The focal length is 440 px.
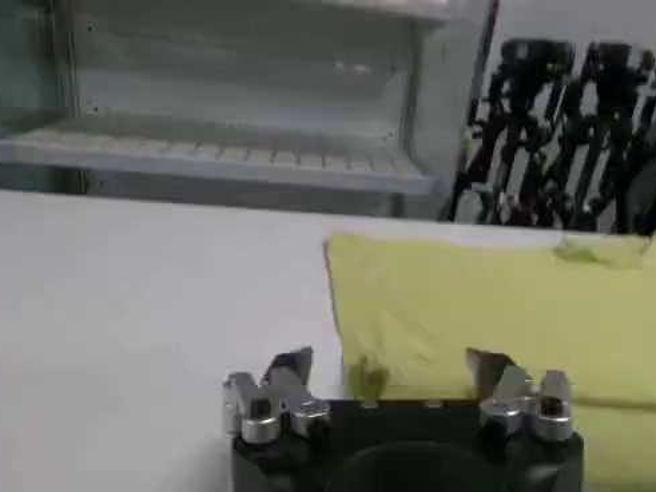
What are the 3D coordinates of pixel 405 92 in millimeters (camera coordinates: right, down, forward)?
(224, -436, 1248)

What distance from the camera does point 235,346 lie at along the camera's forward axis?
0.291 meters

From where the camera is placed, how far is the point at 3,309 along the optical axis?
1.014ft

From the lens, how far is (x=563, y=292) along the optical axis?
40.0 cm

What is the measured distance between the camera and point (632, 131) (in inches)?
51.30

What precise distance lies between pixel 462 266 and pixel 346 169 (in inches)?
23.95

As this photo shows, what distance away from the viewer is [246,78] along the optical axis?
1.220 m

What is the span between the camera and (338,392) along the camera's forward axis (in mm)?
259

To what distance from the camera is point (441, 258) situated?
17.48 inches

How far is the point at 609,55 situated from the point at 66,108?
1.393 m

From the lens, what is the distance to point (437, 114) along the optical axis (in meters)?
1.000

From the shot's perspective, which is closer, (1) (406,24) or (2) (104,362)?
(2) (104,362)

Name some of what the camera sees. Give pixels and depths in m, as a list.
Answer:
- hem [365, 379]: 0.271 m

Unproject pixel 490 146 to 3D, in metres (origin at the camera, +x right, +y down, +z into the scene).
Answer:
(0.454, -0.277, 1.192)

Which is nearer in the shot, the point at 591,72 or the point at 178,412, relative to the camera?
the point at 178,412

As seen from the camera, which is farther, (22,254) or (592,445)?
(22,254)

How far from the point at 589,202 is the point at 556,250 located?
98.2 cm

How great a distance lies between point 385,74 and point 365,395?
1.138 meters
